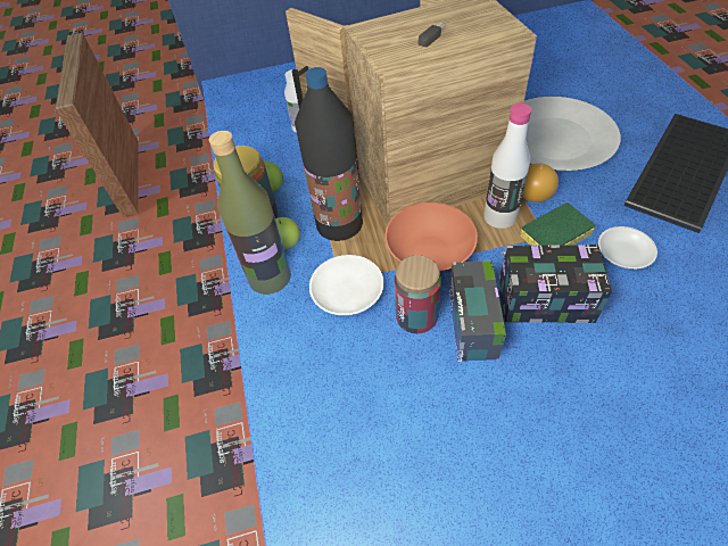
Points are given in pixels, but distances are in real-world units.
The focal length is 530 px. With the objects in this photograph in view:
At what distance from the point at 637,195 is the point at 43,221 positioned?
197.5cm

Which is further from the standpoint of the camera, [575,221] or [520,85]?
[575,221]

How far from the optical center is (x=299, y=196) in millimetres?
1041

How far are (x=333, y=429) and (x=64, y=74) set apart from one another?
156.4 cm

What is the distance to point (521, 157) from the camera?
832 millimetres

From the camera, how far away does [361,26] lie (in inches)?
32.43

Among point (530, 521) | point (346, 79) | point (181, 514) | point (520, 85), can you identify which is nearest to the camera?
point (530, 521)

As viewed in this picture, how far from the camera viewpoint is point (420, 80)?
29.63 inches

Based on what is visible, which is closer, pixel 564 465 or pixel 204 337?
pixel 564 465

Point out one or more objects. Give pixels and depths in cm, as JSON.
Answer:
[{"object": "bowl", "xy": [627, 247], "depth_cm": 90.2}, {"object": "box", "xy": [476, 311], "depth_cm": 75.8}, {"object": "jar", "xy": [416, 294], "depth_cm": 74.4}]

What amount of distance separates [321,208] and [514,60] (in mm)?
382

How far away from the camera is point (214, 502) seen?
1.307 m

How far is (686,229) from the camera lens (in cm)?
92.2

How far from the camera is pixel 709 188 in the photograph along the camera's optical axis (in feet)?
3.133

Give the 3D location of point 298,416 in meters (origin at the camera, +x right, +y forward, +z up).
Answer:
(-0.095, 0.762, -0.209)

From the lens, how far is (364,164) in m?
0.994

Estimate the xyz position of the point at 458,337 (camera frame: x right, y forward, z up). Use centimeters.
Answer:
(13.9, 77.0, -9.4)

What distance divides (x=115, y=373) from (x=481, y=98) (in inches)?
51.29
